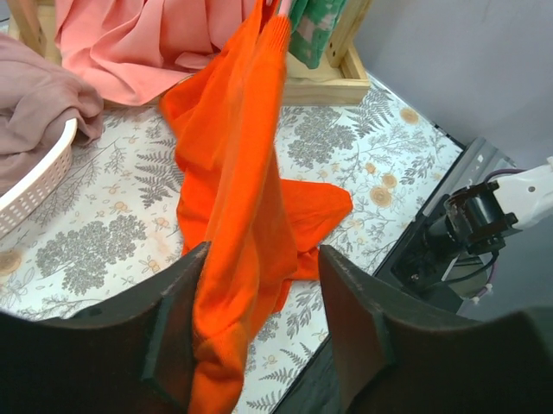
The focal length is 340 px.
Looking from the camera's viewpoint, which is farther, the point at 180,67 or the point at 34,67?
the point at 180,67

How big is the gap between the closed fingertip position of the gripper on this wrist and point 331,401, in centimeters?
35.3

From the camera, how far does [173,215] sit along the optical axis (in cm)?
47.3

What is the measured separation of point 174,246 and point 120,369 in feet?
1.337

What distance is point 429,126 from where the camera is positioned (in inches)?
26.60

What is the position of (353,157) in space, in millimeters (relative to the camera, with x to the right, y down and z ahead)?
(148, -93, 595)

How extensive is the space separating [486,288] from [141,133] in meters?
0.595

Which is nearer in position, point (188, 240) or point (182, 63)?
point (188, 240)

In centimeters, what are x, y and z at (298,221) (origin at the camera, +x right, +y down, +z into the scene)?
(4.1, 1.6, 48.8)

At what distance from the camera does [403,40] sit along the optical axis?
66.2 centimetres

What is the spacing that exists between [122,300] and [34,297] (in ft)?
1.303

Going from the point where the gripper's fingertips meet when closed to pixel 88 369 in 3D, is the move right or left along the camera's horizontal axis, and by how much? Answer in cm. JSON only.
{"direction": "left", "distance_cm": 2.8}

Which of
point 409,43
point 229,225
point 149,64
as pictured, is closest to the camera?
point 229,225

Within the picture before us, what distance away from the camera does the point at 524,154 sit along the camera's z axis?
0.659 meters

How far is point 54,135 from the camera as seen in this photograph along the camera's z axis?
418 mm

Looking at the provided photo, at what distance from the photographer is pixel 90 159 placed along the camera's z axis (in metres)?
0.481

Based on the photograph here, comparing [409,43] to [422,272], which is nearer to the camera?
[422,272]

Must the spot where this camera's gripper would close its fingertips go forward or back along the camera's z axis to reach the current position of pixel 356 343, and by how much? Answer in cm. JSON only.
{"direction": "back", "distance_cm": 5.6}

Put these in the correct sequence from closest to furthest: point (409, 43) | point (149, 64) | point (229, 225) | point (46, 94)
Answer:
point (229, 225), point (46, 94), point (149, 64), point (409, 43)

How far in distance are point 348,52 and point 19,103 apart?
1.771 feet

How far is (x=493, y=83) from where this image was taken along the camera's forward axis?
60.9cm

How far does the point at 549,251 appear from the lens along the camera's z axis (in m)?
0.606

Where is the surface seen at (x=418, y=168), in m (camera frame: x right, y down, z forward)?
(0.273, -0.076, 0.619)

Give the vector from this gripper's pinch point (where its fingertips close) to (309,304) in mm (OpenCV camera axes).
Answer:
(56, 112, 313)

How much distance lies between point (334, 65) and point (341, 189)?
282 millimetres

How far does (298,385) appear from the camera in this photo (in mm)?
416

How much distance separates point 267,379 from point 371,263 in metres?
0.225
